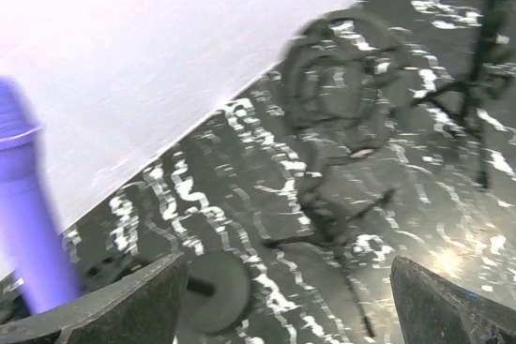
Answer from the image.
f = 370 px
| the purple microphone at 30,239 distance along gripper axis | 6 cm. |
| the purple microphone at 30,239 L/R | Left. |
